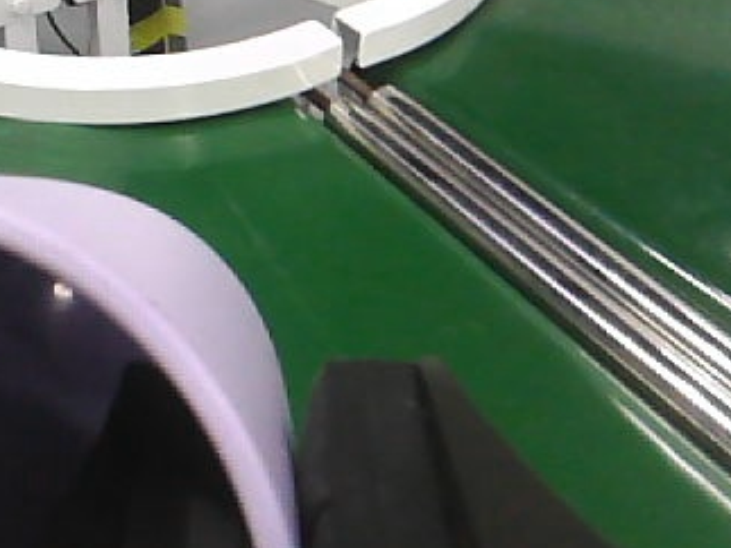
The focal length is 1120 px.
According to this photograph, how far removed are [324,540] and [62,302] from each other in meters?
0.104

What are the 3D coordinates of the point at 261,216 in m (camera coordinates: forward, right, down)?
(0.725, -0.068, -0.037)

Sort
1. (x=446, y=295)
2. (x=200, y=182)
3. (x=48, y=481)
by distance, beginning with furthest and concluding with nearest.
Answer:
(x=200, y=182) > (x=446, y=295) > (x=48, y=481)

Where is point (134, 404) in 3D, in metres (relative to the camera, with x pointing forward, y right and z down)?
(0.109, -0.022, 0.013)

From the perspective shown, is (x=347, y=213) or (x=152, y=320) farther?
(x=347, y=213)

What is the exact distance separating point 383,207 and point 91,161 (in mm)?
202

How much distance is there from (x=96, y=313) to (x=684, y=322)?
556mm

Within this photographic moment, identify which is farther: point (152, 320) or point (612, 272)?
point (612, 272)

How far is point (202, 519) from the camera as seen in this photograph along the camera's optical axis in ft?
0.307

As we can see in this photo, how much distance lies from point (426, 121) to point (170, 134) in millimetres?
187

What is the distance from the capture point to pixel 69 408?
185mm

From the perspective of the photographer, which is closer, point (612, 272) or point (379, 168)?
point (612, 272)

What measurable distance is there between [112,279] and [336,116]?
72.1 cm

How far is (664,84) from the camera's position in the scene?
0.874 m

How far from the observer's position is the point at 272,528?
0.094m

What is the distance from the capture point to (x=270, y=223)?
720 millimetres

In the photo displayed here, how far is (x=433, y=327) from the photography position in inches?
26.19

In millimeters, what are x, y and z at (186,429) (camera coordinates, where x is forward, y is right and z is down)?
(104, -16, 14)

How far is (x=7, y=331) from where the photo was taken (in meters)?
0.178

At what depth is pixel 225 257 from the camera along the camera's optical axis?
27.38 inches

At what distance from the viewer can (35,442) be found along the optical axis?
18.4 centimetres

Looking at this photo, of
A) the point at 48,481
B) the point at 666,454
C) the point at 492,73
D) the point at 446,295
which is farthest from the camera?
the point at 492,73

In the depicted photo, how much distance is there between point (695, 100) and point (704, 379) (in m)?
0.286
